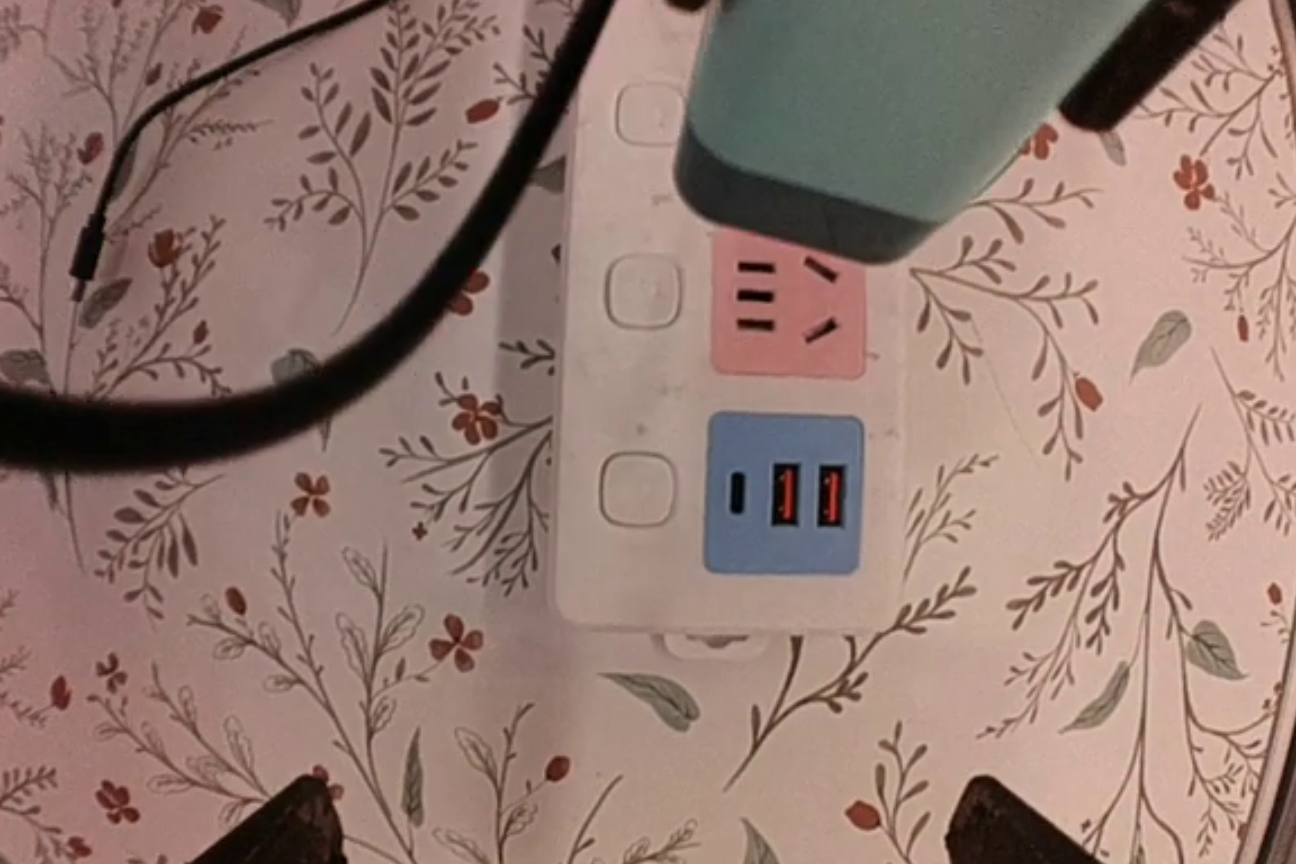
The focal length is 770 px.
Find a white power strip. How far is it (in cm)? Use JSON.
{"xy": [640, 390], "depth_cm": 16.0}
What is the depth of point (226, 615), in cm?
18.8
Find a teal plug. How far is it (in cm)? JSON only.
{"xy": [921, 66], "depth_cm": 4.6}
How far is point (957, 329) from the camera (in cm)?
19.1
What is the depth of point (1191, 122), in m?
0.194
